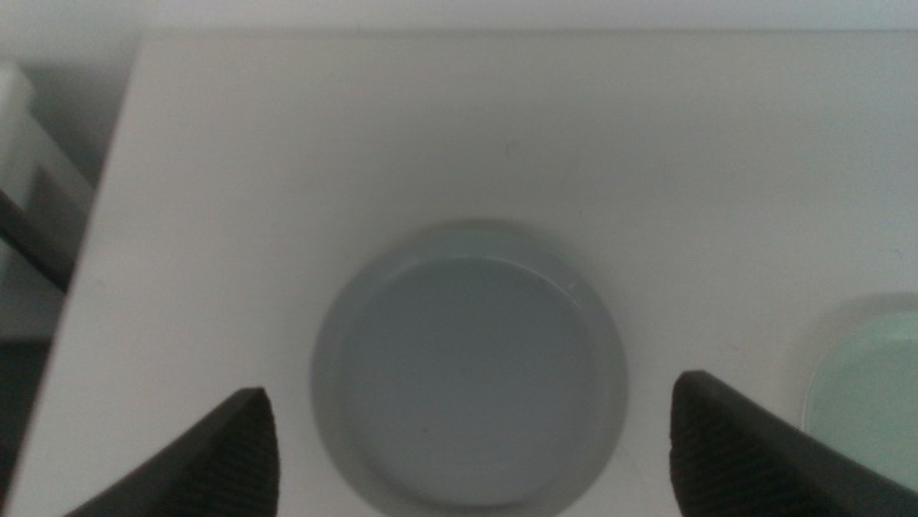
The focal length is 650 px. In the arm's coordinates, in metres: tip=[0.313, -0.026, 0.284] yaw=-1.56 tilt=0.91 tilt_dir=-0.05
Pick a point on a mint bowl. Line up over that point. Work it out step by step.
Mint bowl: at (869, 388)
Where the gripper would land: below the picture
Gap right in the picture ≈ 0.258 m
Gap up in the picture ≈ 0.088 m
Picture right, in the arm's axes = (cos(yaw), sin(yaw)) = (cos(-1.56), sin(-1.56)) = (0.011, -1.000)
Picture up, in the arm's axes = (-sin(yaw), cos(yaw)) = (1.000, 0.011)
Move = gap right * picture right + gap up * picture up = 0.258 * (0.011, -1.000) + 0.088 * (1.000, 0.011) = (0.091, -0.257) m
New position = tip + move = (0.313, -0.026) + (0.091, -0.257) = (0.404, -0.283) m
Distance to move = sqrt(0.091^2 + (-0.257)^2) = 0.273 m
Lined up to begin with (within 0.02 m)? 0.273 >= 0.02, so no
